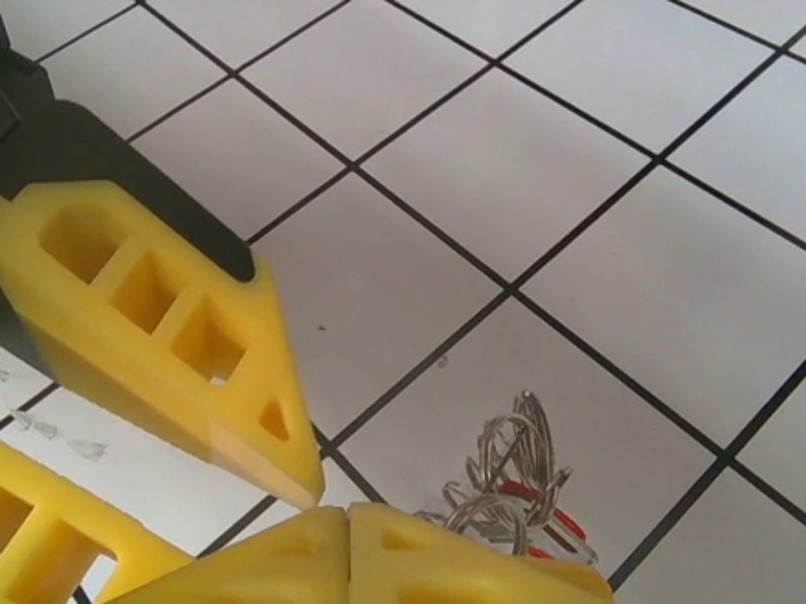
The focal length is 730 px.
I need the width of the white tile at <707, 307>. In cm, please. Answer: 9.3
What distance separates the white tile at <707, 307> from the camera? In cm, please. Answer: 28.7
